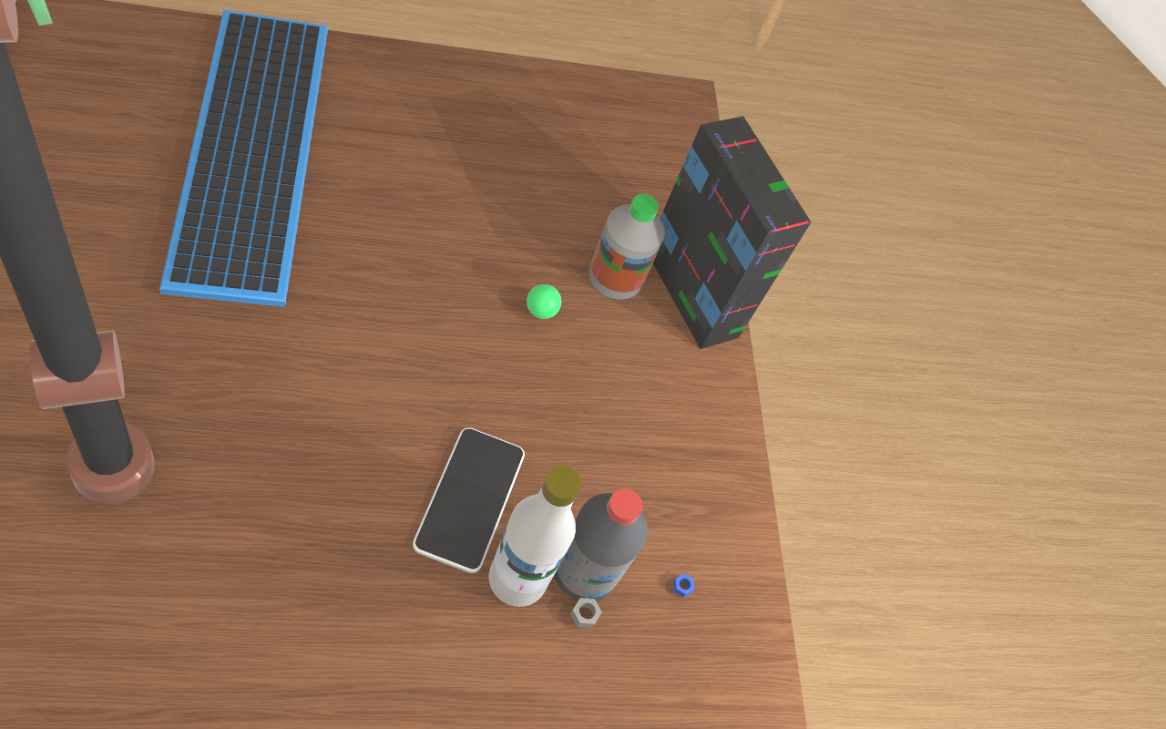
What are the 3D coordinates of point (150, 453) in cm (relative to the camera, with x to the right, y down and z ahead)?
(-41.5, 8.5, 103.8)

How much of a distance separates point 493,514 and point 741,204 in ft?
1.34

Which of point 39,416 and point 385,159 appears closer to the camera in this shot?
point 39,416

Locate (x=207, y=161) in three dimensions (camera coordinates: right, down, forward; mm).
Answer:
(-434, -234, 1249)

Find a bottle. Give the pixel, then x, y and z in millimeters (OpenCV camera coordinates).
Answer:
(536,539), at (-41, 153, 944)

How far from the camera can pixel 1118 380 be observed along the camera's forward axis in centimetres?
261.7

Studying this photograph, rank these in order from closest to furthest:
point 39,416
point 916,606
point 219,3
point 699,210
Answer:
1. point 39,416
2. point 699,210
3. point 916,606
4. point 219,3

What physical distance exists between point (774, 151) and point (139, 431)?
2.05 metres

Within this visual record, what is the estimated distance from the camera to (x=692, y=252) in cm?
123.6

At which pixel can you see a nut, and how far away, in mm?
[591, 607], 1079 mm

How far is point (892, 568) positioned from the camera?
2219mm

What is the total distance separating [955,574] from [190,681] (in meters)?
1.71

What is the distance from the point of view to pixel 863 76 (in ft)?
9.83

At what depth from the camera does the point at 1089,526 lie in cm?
237.9

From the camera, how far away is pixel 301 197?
49.37 inches

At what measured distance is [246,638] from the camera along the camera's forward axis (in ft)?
3.28

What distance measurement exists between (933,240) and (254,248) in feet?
6.50

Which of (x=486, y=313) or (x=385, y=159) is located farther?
(x=385, y=159)

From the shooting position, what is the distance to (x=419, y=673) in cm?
101.7
